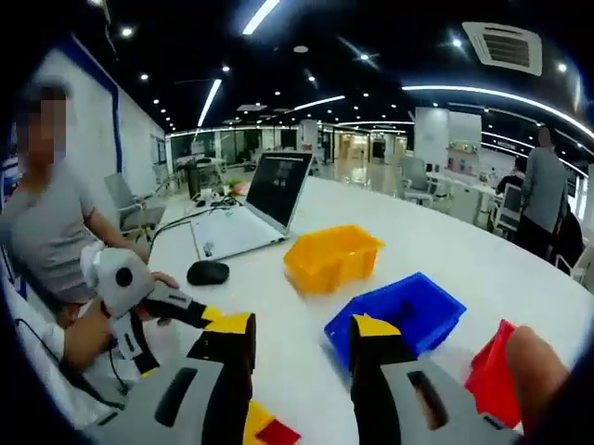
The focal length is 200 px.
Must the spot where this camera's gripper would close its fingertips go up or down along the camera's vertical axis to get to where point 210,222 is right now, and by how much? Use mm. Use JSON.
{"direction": "up", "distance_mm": 60}

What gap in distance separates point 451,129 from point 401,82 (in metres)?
1.359

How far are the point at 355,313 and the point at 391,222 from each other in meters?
0.518

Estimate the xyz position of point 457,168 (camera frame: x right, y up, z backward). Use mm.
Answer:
(2868, 1031, -2649)

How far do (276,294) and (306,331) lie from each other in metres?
0.102

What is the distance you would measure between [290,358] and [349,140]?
5.351m

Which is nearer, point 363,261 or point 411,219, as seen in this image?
point 363,261

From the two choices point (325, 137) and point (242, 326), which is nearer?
point (242, 326)

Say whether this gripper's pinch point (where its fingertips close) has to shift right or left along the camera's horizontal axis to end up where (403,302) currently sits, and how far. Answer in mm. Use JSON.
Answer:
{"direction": "right", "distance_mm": 158}

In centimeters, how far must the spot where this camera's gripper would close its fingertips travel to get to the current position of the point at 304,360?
16.2

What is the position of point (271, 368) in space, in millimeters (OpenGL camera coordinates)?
(-39, -192, -207)

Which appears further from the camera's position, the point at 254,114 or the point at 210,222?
the point at 254,114

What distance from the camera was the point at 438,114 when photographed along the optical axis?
134.36 inches

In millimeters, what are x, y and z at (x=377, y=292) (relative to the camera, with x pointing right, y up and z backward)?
(105, -94, -244)

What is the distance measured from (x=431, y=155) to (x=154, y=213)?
5554mm

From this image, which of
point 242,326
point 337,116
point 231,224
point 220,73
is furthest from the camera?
point 337,116

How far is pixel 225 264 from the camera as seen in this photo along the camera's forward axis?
401 millimetres

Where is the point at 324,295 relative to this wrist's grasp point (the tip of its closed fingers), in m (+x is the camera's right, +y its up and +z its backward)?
(0.032, -0.078, -0.220)

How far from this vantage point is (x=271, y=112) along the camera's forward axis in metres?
4.751

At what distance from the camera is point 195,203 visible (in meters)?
0.901

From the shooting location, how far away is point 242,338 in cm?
6.9

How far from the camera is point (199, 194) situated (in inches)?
39.40

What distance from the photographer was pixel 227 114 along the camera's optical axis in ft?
15.597

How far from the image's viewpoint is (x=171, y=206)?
882 millimetres

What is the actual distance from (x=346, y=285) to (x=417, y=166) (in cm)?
309.9

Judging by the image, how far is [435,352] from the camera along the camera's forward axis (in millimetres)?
197

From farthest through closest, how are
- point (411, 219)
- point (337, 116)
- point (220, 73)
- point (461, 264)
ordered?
1. point (337, 116)
2. point (220, 73)
3. point (411, 219)
4. point (461, 264)
